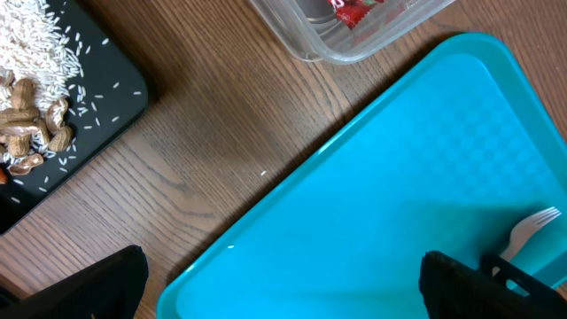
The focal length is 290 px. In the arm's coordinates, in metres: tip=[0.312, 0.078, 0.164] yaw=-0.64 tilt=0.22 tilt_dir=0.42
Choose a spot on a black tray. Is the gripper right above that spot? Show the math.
Black tray: at (109, 67)
Spot straight below the gripper: (262, 148)
Offset right in the picture ~ -0.121 m
Offset up in the picture ~ 0.068 m
Picture right, in the arm's axes = (cos(yaw), sin(yaw)) = (cos(-0.64), sin(-0.64)) = (0.802, -0.597)
Picture up, in the arm's axes = (-sin(yaw), cos(yaw)) = (0.597, 0.802)
Move = offset right * picture right + offset up * picture up = -0.121 * (0.802, -0.597) + 0.068 * (0.597, 0.802) = (-0.056, 0.127) m
Goal = tip + move = (0.312, 0.078) + (-0.056, 0.127) = (0.256, 0.205) m
Length of the move = sqrt((-0.056)**2 + 0.127**2) = 0.139 m
Lined up (within 0.02 m)? 0.139 >= 0.02, so no
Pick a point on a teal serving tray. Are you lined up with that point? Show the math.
Teal serving tray: at (441, 167)
Spot straight below the gripper: (262, 148)
Offset right in the picture ~ 0.172 m
Offset up in the picture ~ -0.019 m
Picture right, in the arm's axes = (cos(yaw), sin(yaw)) = (cos(-0.64), sin(-0.64)) = (0.802, -0.597)
Picture up, in the arm's axes = (-sin(yaw), cos(yaw)) = (0.597, 0.802)
Move = offset right * picture right + offset up * picture up = 0.172 * (0.802, -0.597) + (-0.019) * (0.597, 0.802) = (0.127, -0.118) m
Goal = tip + move = (0.312, 0.078) + (0.127, -0.118) = (0.439, -0.040) m
Length of the move = sqrt(0.127**2 + (-0.118)**2) = 0.173 m
Lined up (within 0.02 m)? 0.173 >= 0.02, so no
